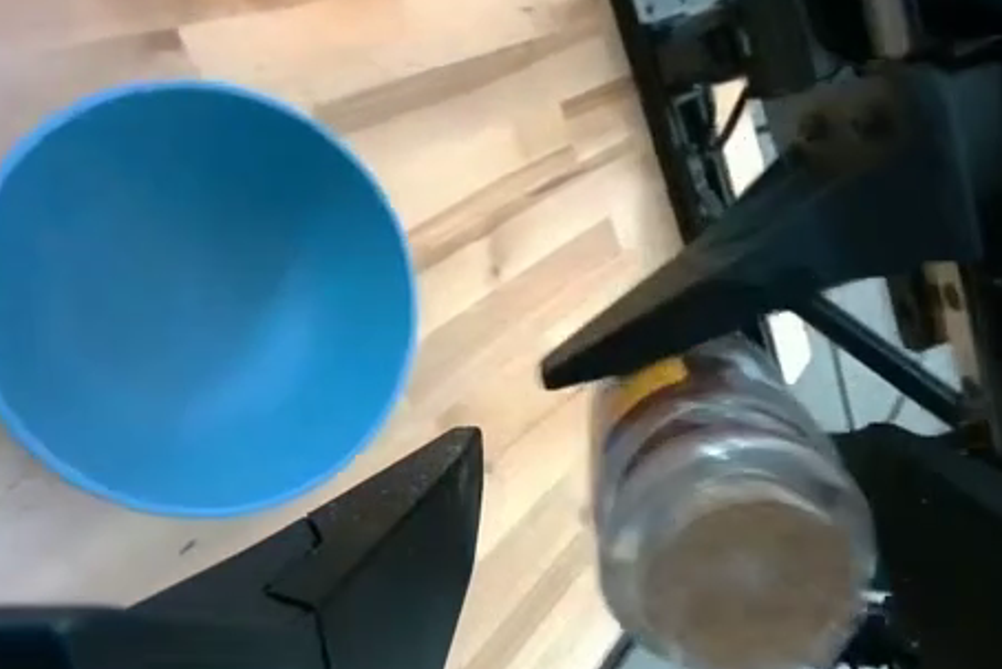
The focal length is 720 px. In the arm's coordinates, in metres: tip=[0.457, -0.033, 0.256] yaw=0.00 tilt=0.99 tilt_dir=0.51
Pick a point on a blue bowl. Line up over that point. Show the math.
Blue bowl: at (186, 294)
Spot straight below the gripper: (674, 453)
Error right in the image: about 0.031 m, after correcting for the viewing angle (in raw pixels, the point is left of the landing spot)
Error up in the image: about 0.048 m
Image right, in the arm's axes = (cos(yaw), sin(yaw)) = (cos(0.00), sin(0.00)) = (1.000, 0.000)
Image up, in the arm's axes = (-sin(yaw), cos(yaw)) = (0.000, 1.000)
Move = error right * image right + error up * image up = 0.031 * (1.000, 0.000) + 0.048 * (0.000, 1.000) = (0.031, 0.048) m
Goal = tip + move = (0.457, -0.033) + (0.031, 0.048) = (0.488, 0.015) m
Length of the move = sqrt(0.031^2 + 0.048^2) = 0.057 m
Lined up before moving (within 0.02 m)? 0.057 >= 0.02, so no
